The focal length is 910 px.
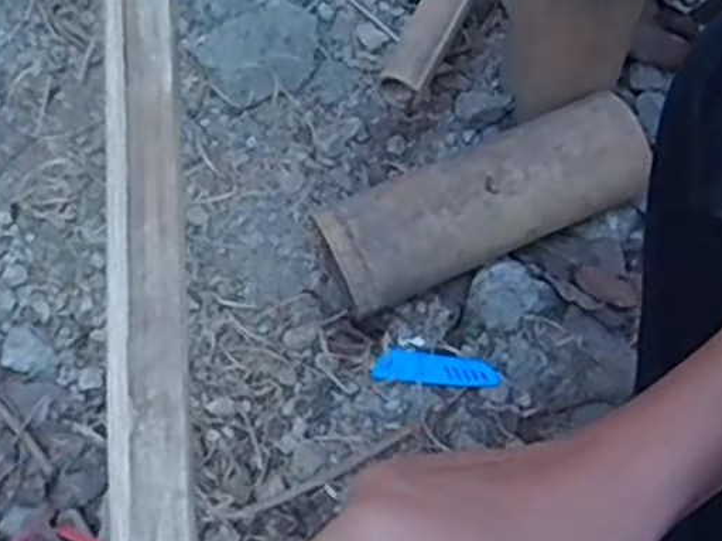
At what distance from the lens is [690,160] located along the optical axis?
1.387 feet

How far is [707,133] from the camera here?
41.1cm

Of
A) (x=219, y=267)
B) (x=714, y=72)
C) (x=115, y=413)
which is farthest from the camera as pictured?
(x=219, y=267)

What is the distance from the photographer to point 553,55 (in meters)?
0.717

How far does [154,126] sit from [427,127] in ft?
1.726

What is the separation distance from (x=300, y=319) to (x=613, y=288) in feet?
0.847

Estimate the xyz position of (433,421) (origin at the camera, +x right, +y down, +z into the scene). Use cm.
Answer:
(5.5, 11.5, 68.6)

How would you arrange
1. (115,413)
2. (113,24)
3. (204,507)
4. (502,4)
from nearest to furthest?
(115,413), (113,24), (204,507), (502,4)

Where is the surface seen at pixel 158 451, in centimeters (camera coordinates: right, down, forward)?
(-5.9, 5.3, 27.0)

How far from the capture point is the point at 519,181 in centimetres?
68.9

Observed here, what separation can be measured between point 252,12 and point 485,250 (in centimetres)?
31.0

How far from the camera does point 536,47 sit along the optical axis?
0.710 m

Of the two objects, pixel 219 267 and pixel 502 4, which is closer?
pixel 219 267

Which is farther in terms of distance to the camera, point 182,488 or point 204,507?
point 204,507

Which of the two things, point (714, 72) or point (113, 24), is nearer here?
point (113, 24)

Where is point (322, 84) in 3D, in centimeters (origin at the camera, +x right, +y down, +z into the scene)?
(-3.4, -16.7, 81.6)

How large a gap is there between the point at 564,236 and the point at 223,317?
29.1 centimetres

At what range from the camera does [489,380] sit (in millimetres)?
707

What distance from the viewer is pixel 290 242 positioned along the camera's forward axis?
2.530ft

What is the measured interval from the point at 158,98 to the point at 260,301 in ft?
1.516

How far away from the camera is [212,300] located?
0.759 meters

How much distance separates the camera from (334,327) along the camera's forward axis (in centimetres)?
73.5

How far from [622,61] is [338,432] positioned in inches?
15.55
